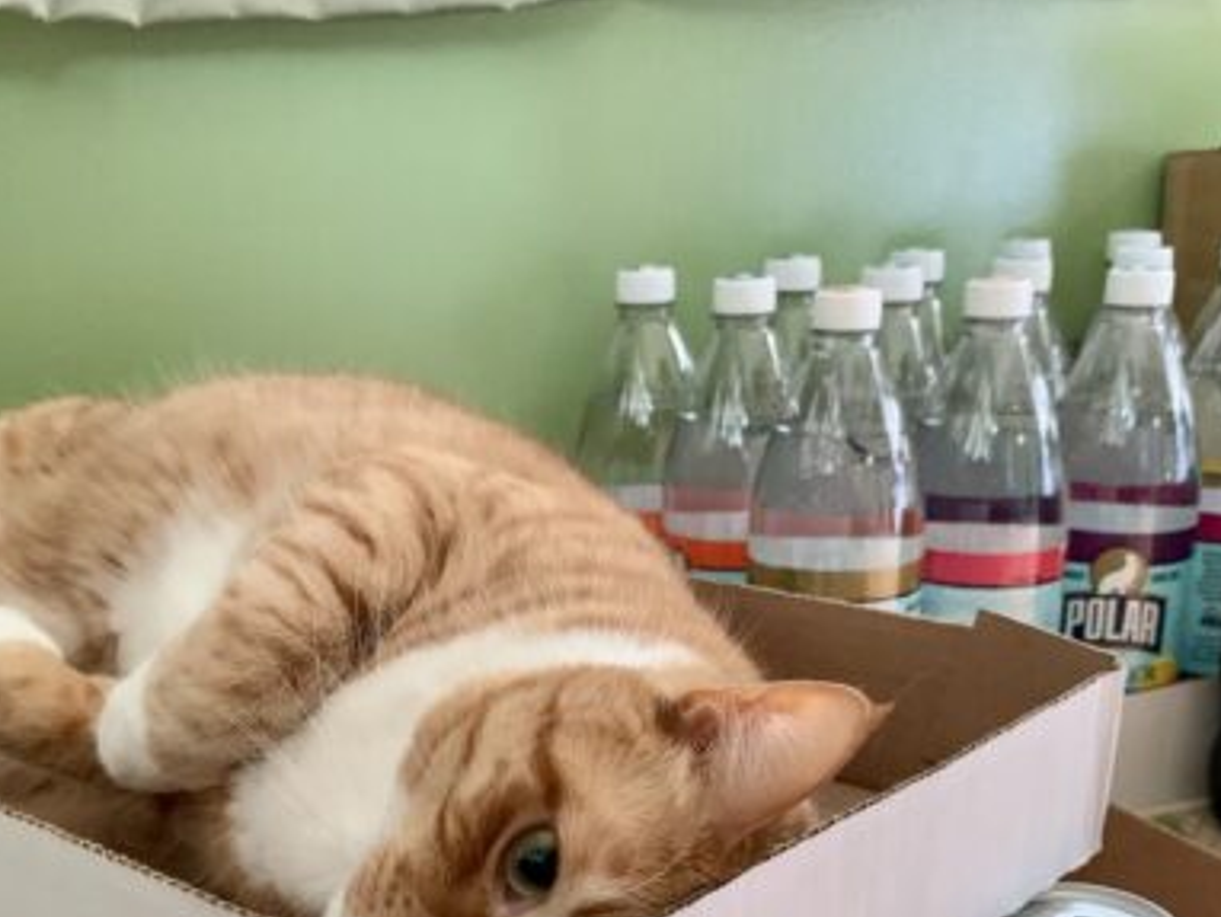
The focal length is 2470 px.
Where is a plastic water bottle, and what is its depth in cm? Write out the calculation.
Pixel: (1129, 480)
Endpoints: (1129, 269), (1129, 688)
Apparent span = 688 - 269 = 419 px
Physical span: about 19.6 cm
Distance from the camera = focal length * physical span / apparent span = 2470 * 19.6 / 419 = 115.5 cm
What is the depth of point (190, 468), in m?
0.947
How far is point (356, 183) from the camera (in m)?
1.143
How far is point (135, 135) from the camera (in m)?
1.087
